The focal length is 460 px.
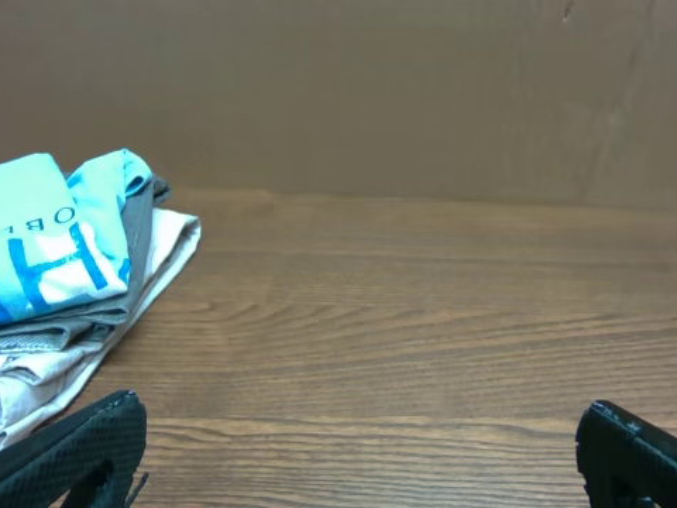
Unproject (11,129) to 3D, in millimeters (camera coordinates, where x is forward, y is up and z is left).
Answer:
(568, 150, 390)

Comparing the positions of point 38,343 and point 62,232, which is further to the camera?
point 62,232

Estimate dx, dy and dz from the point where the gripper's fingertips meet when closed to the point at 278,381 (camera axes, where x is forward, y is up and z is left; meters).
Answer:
(0.228, -0.055, 0.046)

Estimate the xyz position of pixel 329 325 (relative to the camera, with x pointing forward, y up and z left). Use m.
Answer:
(0.379, -0.059, 0.007)

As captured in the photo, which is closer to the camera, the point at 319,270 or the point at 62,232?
the point at 62,232

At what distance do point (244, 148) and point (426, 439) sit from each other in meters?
0.422

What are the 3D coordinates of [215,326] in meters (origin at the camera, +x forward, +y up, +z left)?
(0.371, -0.058, 0.098)

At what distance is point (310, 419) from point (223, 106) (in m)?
0.399

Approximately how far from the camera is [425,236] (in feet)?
1.713

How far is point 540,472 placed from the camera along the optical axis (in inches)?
10.56

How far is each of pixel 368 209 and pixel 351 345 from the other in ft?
0.821

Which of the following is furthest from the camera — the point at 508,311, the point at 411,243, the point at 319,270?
the point at 411,243

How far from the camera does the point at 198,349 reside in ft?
1.143

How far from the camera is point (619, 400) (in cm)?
31.9

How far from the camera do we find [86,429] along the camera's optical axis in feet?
0.257

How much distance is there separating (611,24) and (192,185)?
540 millimetres

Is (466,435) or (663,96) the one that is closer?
(466,435)

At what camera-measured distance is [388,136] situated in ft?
1.878

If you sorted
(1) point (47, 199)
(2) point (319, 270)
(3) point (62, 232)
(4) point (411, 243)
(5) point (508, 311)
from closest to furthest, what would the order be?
1. (3) point (62, 232)
2. (1) point (47, 199)
3. (5) point (508, 311)
4. (2) point (319, 270)
5. (4) point (411, 243)

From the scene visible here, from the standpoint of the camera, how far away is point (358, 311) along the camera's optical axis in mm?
396

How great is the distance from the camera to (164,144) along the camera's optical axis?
0.578 m

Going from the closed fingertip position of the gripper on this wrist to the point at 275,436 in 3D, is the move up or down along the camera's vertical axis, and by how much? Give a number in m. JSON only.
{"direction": "down", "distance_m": 0.079}

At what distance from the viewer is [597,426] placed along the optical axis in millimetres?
86

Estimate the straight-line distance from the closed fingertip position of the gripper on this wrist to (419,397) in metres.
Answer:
0.237

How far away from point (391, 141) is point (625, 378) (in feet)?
1.215

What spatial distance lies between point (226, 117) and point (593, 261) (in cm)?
45.7

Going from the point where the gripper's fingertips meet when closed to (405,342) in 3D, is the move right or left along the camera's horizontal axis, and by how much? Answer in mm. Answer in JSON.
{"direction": "right", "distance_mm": 49}
